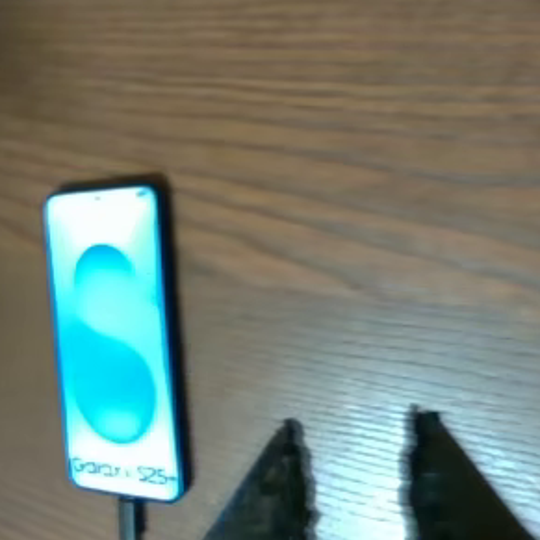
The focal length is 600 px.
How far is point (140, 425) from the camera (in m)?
0.303
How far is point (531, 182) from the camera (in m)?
0.232
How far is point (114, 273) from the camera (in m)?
0.299
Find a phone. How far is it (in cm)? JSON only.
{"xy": [110, 227], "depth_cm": 29.8}
